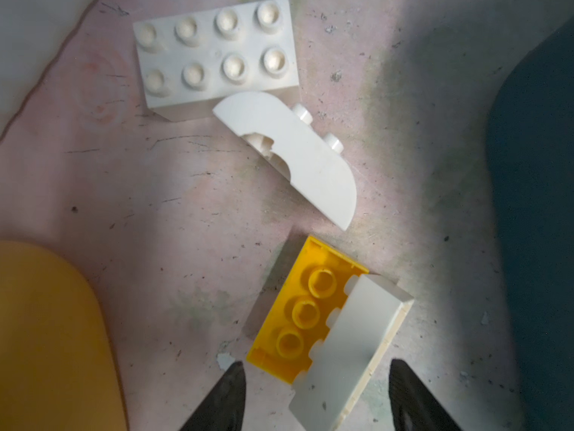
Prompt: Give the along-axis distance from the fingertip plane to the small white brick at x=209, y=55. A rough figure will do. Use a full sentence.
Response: In the pointing direction, the distance still to close between the jaws and the small white brick at x=209, y=55 is 6 centimetres.

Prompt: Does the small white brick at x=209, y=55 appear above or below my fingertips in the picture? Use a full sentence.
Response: In the picture, the small white brick at x=209, y=55 is above the fingertips.

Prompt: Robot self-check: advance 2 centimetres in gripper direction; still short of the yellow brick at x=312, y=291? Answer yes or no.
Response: Yes.

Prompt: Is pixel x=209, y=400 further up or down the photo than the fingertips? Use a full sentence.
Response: In the photo, pixel x=209, y=400 appears further down.

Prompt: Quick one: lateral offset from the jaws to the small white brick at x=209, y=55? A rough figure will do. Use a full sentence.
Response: The lateral move that lines the hand up with the small white brick at x=209, y=55 is 4 centimetres left.

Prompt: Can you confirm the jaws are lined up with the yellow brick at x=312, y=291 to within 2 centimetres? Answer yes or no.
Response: Yes.

